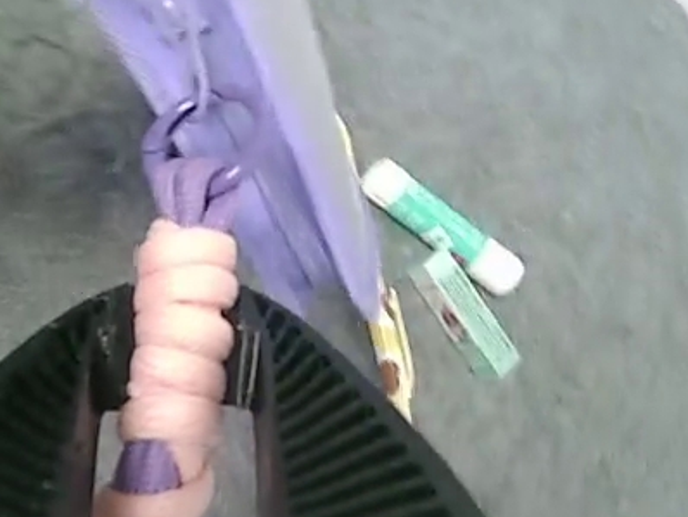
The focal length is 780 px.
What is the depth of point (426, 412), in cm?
33.1
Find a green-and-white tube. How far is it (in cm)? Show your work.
Location: (391, 187)
Endpoints: (369, 171), (515, 284)
Size in the image = sqrt((515 - 369)^2 + (284 - 171)^2) = 185 px
True size ≈ 8.4 cm
Distance = focal length * true size / size in the image = 780 * 8.4 / 185 = 35.4 cm
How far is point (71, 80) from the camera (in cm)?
32.6
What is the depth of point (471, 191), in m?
0.378
